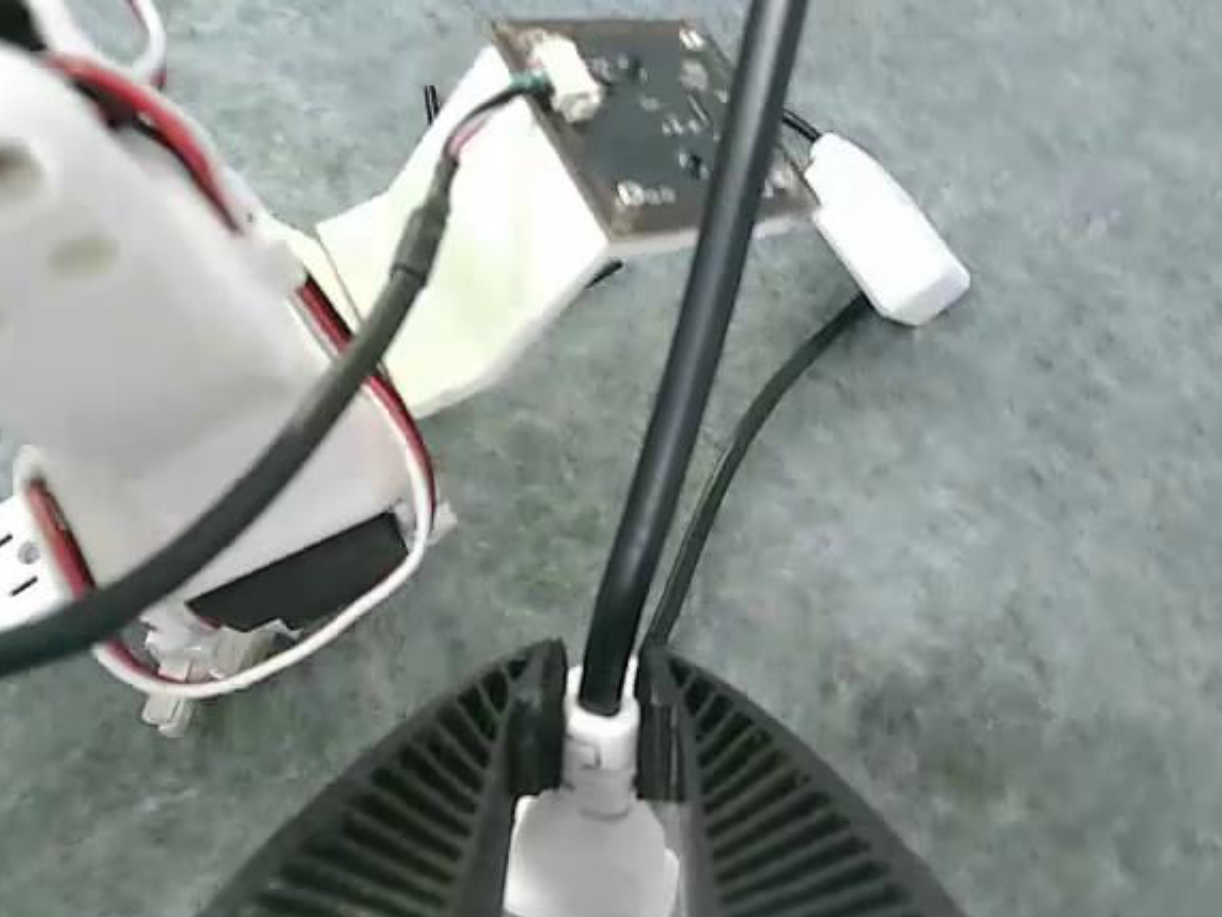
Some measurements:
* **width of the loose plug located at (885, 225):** 0.027 m
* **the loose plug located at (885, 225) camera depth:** 0.277 m
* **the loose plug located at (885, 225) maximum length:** 0.062 m
